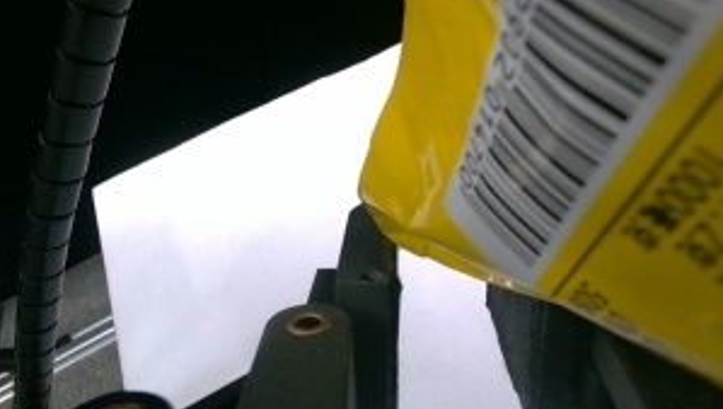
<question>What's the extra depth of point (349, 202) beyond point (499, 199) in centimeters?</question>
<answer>23.8 centimetres</answer>
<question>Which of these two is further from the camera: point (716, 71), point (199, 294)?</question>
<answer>Point (199, 294)</answer>
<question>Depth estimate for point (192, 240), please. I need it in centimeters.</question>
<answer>31.5 centimetres</answer>
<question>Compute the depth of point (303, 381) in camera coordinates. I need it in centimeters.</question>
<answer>6.2 centimetres</answer>
